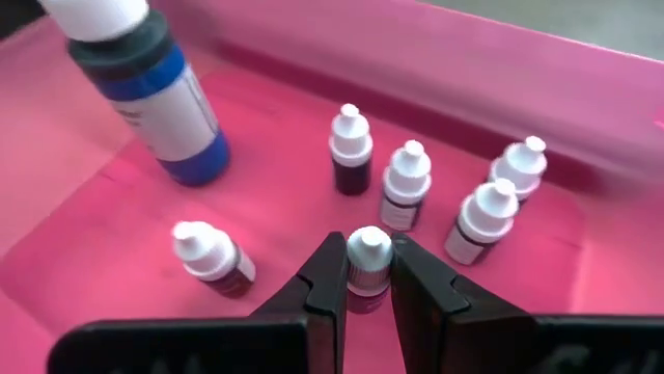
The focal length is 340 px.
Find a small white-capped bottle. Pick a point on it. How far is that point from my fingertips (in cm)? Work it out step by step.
Where the fingertips would meet: at (370, 245), depth ≈ 10.9 cm
Small white-capped bottle: at (369, 259), depth ≈ 9.3 cm
Ahead = object depth - fingertip depth = 9.3 - 10.9 = -1.6 cm
Right of the fingertips ≈ -0.2 cm
Down from the fingertips ≈ 0.1 cm
Distance = √(ahead² + right² + down²) = √((-1.6)² + (-0.2)² + 0.1²) = 1.6 cm
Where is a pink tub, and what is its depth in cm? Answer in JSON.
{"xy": [581, 114], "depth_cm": 13.2}
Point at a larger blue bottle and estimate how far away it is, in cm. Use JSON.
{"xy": [156, 77], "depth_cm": 12.2}
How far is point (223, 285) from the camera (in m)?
0.128
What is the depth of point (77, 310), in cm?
14.4
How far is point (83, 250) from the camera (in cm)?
15.9
